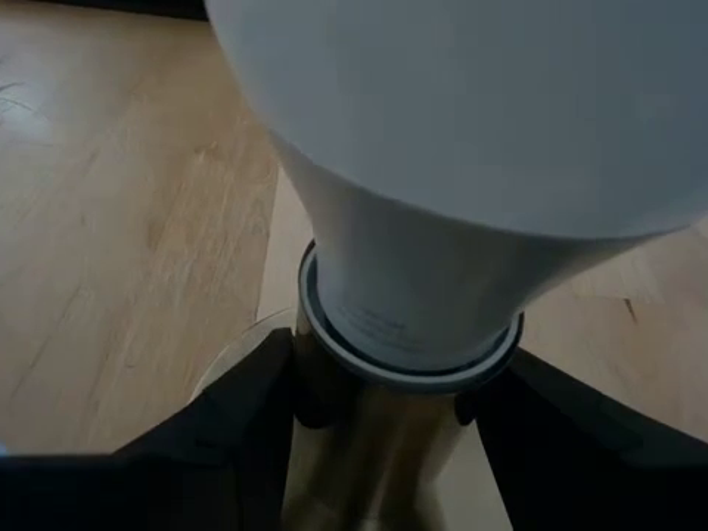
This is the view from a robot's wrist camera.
**Question:** Is point (9, 369) further away from the camera than point (89, 255)?
**Answer:** no

**Question:** Based on this photo, what's the distance between point (117, 221) and point (81, 140) (inches)?
**Answer:** 2.5

**Question:** Could you work out the distance between point (9, 369) and point (6, 27) (inches)?
**Answer:** 10.4

**Question:** Tell me how far into the scene point (117, 221) sits, measured from the camera. Use inches.
**Answer:** 7.6

**Question:** depth from camera for point (81, 140)
Use inches.
**Answer:** 8.9

**Question:** Say the depth of point (42, 81). Use inches.
**Answer:** 10.1

**Question:** Work out which of point (6, 27) and point (677, 112) is closer to the camera.
**Answer:** point (677, 112)

